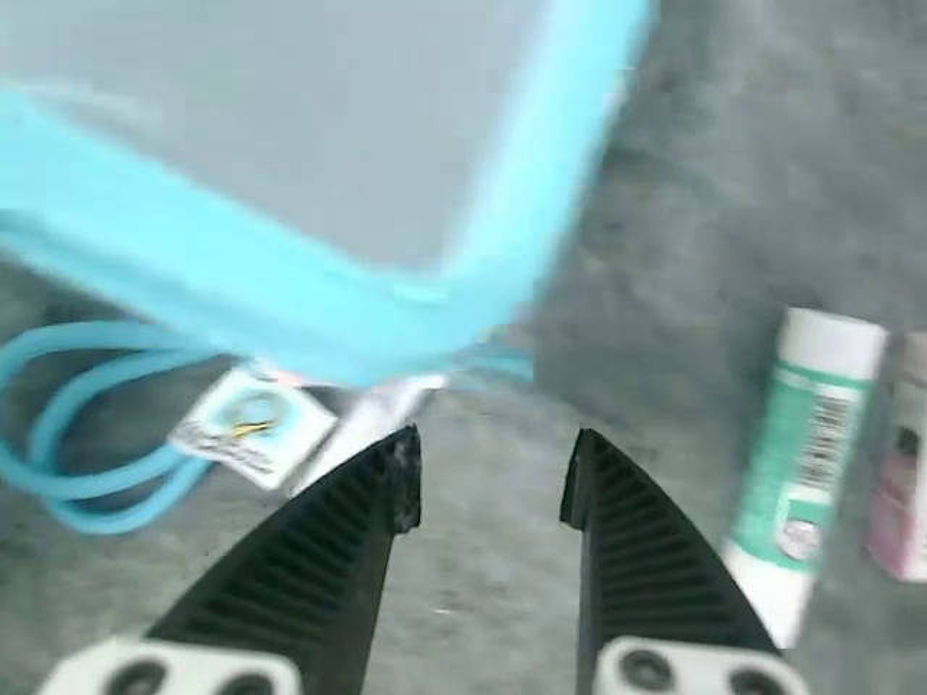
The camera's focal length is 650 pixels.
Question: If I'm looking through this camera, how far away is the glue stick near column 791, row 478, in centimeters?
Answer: About 15.0 cm

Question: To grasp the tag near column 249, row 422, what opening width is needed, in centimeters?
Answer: About 2.9 cm

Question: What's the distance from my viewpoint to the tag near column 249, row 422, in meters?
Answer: About 0.158 m

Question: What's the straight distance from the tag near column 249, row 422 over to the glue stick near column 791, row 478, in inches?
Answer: About 5.0 in

